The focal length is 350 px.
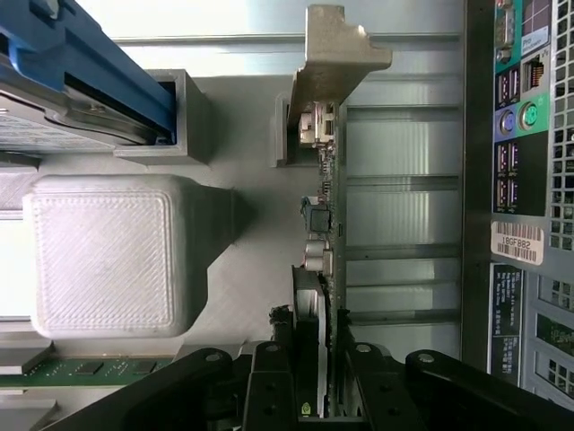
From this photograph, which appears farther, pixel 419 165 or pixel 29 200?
pixel 419 165

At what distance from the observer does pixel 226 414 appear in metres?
0.098

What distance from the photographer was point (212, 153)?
196 mm

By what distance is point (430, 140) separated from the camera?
201 millimetres

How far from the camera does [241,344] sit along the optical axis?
0.205 metres

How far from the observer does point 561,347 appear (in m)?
0.170

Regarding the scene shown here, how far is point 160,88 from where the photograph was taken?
144 mm

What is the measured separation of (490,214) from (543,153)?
4.5 cm

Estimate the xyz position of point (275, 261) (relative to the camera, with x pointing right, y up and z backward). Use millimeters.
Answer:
(-6, -24, -202)

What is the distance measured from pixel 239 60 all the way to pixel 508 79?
0.459 feet

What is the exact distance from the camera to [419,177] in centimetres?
20.3

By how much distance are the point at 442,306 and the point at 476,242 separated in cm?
4.4

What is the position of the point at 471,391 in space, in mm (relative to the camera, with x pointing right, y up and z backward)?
(45, -42, -86)

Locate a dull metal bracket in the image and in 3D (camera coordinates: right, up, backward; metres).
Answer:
[337,53], at (0.012, 0.038, -0.080)

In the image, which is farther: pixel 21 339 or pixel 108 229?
pixel 21 339

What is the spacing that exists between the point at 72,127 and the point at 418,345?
0.207 metres

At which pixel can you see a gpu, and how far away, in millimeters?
[325,215], 138 millimeters

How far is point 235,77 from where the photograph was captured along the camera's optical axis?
19.6 cm

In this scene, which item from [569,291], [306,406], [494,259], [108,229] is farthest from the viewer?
[494,259]
